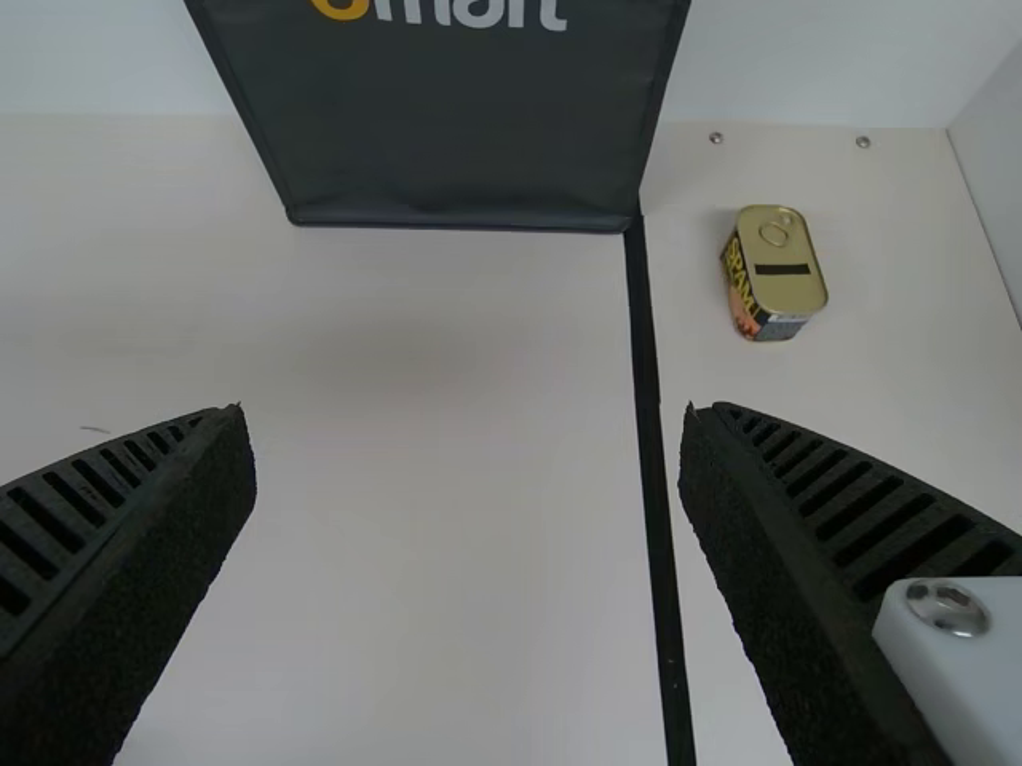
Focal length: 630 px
- What's the z-distance of the gold tin seen at [772, 267] from the camera? (Unit: inches)
- 18.5 inches
- longest dimension the gold tin seen at [772, 267]
(Unit: inches)
- 4.2 inches
- Please tell me the depth of the dark strip seen at [636, 264] as seen from the camera. (Unit: inches)
- 20.8 inches
